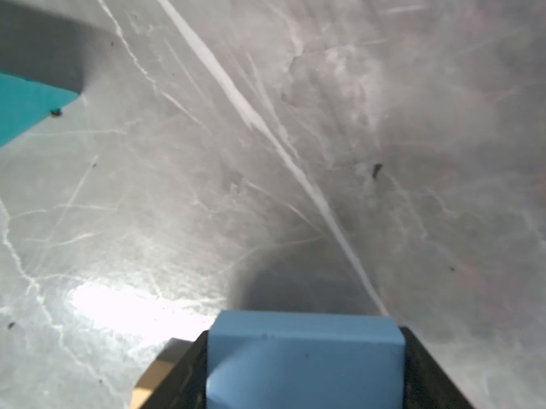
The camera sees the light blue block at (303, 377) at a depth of 3.0 inches.
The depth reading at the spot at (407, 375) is 3.2 inches.
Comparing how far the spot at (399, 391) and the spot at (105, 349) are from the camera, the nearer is the spot at (399, 391).
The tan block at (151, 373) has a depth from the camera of 4.2 inches.
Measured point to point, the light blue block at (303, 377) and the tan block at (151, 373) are 2.5 inches apart.
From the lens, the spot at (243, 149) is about 4.1 inches away.
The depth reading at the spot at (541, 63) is 3.7 inches.
